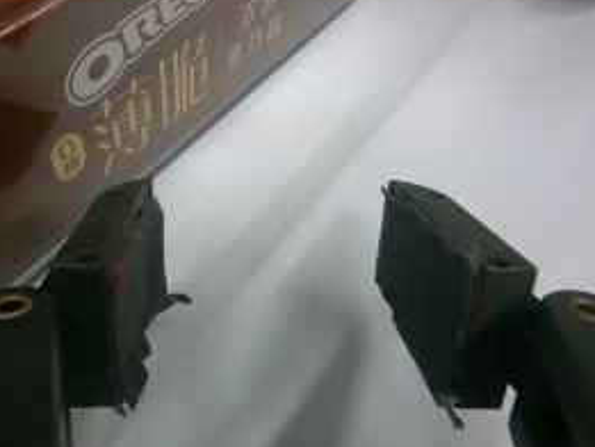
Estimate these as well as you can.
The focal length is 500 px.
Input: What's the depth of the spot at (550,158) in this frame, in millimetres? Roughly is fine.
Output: 160 millimeters
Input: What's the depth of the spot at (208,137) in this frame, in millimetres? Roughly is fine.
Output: 142 millimeters
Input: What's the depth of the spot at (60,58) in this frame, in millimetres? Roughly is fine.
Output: 79 millimeters
